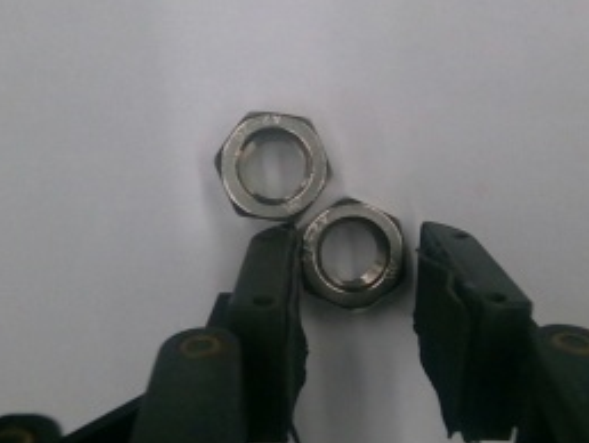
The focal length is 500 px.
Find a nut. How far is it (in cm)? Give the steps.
Position in the image: (254, 204)
Endpoints: (247, 115), (296, 213)
Size in the image = sqrt((296 - 247)**2 + (213 - 115)**2) = 110 px
Physical size ~ 2.2 cm
Depth = focal length * physical size / size in the image = 500 * 2.2 / 110 = 10.0 cm
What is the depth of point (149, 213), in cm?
10.8
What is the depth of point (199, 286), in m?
0.109
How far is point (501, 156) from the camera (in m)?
0.110
